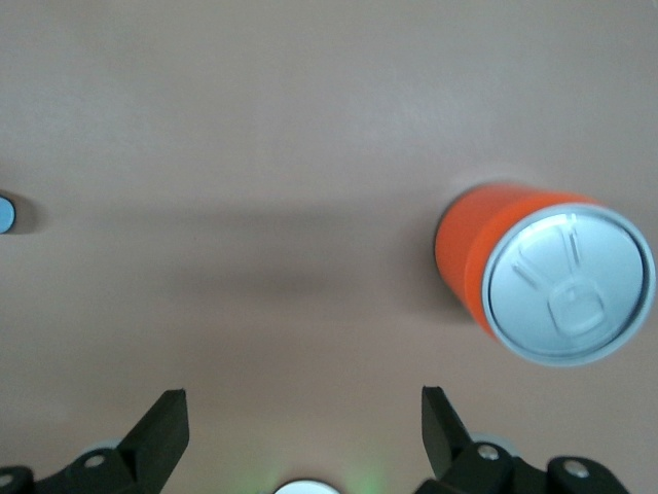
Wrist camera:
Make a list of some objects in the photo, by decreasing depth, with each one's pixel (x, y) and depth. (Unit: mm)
- blue round object: [7, 211]; 591 mm
- orange soda can: [558, 278]; 380 mm

